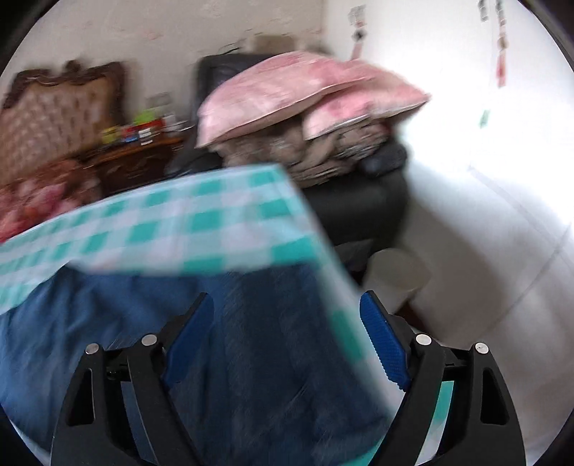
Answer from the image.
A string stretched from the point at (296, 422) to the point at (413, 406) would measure 119 mm.
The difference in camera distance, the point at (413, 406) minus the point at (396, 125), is -746 mm.
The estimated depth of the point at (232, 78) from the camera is 684 mm.
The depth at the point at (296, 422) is 119 mm.
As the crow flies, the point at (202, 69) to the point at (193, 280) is 1220 mm.
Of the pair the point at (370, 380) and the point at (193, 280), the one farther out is the point at (193, 280).
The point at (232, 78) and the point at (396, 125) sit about 709 mm from each other.
